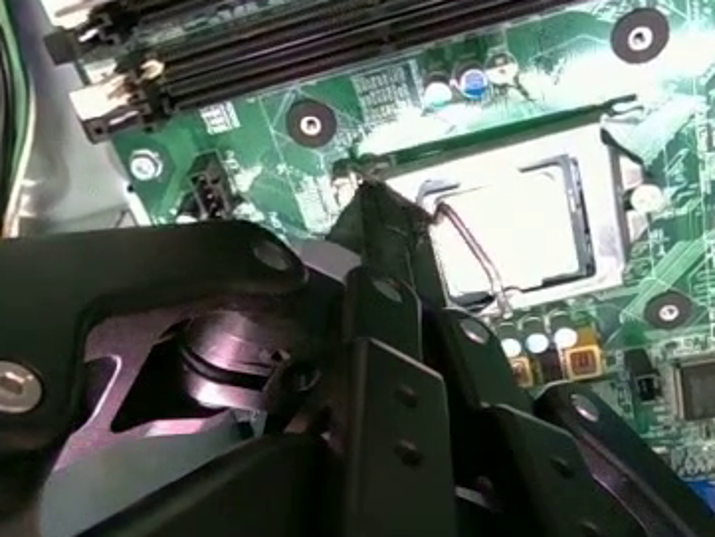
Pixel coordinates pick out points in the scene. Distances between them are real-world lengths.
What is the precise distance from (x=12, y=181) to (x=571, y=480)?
0.154m

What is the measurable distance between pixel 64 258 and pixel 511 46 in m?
0.120

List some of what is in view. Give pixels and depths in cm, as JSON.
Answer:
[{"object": "cpu", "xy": [519, 218], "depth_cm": 19.3}]

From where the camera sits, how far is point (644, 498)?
107mm

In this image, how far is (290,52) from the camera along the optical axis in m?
0.175

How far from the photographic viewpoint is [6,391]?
70 mm

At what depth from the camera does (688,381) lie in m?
0.222

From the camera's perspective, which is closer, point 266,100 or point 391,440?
point 391,440

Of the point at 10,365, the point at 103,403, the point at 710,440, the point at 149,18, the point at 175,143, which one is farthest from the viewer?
the point at 710,440

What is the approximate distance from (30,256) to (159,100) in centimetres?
9.6

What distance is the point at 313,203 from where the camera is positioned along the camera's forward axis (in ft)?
0.657

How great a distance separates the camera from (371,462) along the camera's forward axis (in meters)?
0.079

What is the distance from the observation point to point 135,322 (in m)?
0.093

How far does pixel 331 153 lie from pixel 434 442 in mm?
116

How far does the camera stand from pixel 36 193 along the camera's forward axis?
8.37 inches

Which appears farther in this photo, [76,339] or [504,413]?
[504,413]

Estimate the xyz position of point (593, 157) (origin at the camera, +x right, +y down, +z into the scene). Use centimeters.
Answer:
(5.5, -2.6, 18.6)

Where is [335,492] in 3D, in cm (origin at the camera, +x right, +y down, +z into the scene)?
(-0.2, 2.2, 7.6)
